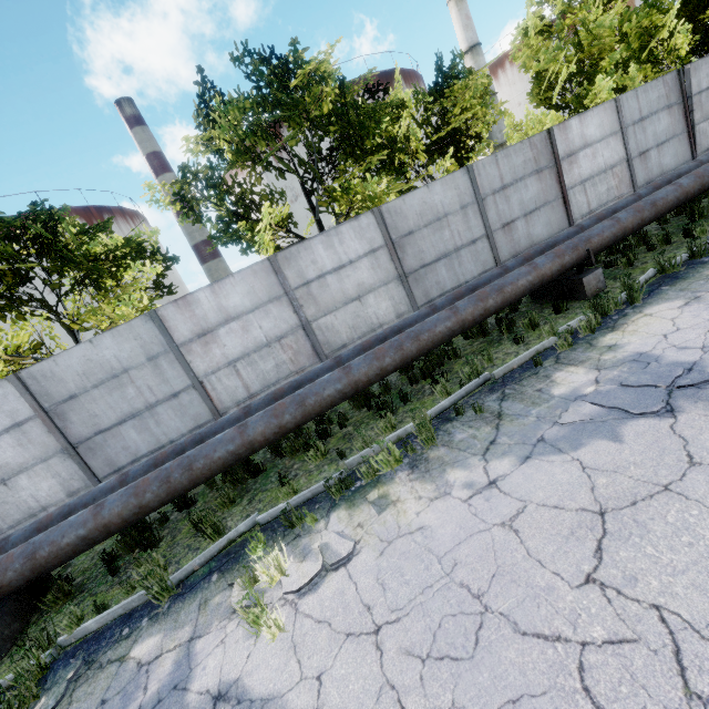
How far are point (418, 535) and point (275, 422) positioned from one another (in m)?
2.97

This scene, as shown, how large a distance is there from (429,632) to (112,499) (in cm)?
502

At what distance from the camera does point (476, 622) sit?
2906 millimetres

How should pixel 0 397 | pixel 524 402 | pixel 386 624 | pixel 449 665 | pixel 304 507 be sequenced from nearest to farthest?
1. pixel 449 665
2. pixel 386 624
3. pixel 304 507
4. pixel 524 402
5. pixel 0 397

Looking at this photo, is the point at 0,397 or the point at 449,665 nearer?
the point at 449,665

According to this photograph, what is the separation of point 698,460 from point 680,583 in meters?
1.34

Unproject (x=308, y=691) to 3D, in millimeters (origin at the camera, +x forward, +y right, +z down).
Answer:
(2980, -387, 2836)

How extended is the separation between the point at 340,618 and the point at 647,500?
3.06m

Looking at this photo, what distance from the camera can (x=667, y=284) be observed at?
6.74 m

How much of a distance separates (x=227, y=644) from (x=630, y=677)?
141 inches

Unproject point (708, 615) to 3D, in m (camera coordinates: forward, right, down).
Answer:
(2.34, 2.34, 1.72)

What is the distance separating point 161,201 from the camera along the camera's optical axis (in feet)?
30.7

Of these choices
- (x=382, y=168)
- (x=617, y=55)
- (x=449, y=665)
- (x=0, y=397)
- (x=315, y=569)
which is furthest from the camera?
(x=617, y=55)

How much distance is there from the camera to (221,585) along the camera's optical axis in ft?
15.1

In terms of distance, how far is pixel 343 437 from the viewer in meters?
6.82

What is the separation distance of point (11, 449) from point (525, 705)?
967cm

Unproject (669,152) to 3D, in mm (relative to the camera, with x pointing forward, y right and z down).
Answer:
(11789, 10481, -6723)

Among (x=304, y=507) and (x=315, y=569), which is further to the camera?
(x=304, y=507)

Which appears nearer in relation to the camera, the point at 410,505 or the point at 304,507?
the point at 410,505

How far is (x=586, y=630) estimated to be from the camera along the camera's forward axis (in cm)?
254

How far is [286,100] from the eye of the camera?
27.0 ft

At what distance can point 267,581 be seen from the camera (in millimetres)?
4137

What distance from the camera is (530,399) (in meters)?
5.33
